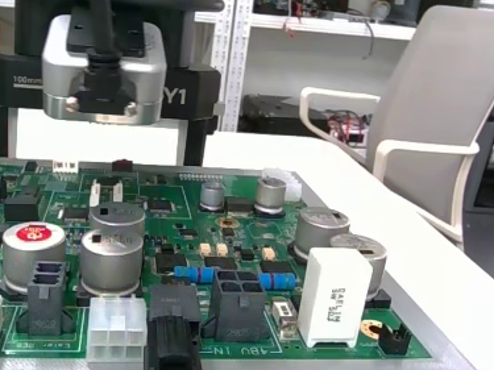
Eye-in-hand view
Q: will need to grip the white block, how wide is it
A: Around 17 mm.
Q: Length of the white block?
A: Around 29 mm.
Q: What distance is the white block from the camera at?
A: Around 147 mm.
